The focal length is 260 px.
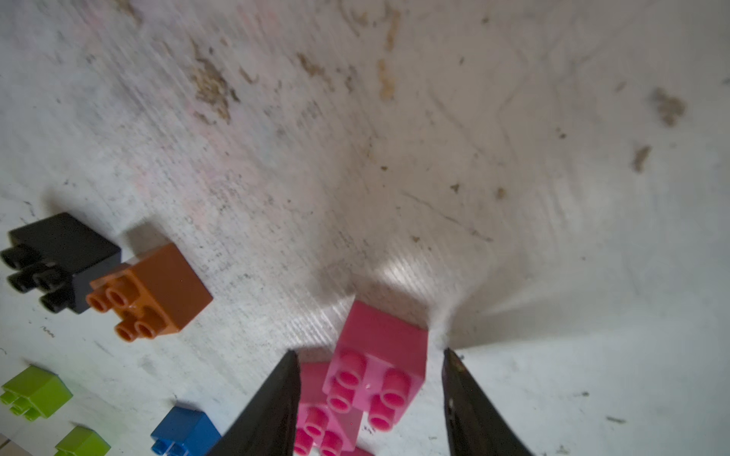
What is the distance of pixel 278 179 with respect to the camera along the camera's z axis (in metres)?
0.090

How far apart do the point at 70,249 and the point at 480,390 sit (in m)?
0.177

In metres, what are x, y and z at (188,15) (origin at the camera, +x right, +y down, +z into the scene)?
(-0.054, -0.057, 0.075)

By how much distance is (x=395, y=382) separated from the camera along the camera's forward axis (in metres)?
0.083

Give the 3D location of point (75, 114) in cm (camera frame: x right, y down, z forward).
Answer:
(-11.6, -3.9, 10.0)

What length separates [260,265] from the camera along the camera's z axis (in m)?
0.110

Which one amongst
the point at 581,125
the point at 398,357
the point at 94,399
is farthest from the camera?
the point at 94,399

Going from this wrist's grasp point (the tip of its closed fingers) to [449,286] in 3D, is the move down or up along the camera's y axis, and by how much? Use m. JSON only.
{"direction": "up", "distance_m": 0.029}

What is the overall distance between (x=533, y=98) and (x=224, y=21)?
0.287ft

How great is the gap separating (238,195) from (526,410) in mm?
143

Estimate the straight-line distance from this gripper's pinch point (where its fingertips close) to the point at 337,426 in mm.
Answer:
37

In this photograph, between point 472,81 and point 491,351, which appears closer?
point 472,81

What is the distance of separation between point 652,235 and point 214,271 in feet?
0.522

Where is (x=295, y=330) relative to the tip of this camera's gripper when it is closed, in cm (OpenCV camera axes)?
(-3.7, -0.3, 2.7)

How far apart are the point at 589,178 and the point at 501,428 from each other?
65mm

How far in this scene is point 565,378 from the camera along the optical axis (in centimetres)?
9.6

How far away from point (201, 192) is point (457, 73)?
10.0cm

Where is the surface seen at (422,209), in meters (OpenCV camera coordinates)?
(0.017, -0.004, 0.083)

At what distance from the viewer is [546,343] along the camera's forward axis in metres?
0.092

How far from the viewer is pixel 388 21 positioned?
0.212 feet

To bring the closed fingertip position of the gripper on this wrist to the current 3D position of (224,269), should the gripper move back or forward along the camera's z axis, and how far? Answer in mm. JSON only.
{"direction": "forward", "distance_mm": 22}

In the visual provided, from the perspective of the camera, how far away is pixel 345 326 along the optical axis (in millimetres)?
93

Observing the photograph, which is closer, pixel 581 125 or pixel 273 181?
pixel 581 125

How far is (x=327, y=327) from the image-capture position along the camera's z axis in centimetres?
11.6

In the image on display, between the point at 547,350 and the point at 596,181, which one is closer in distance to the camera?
the point at 596,181

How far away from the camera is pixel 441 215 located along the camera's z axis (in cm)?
8.2

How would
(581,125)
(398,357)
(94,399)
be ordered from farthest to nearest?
(94,399)
(398,357)
(581,125)
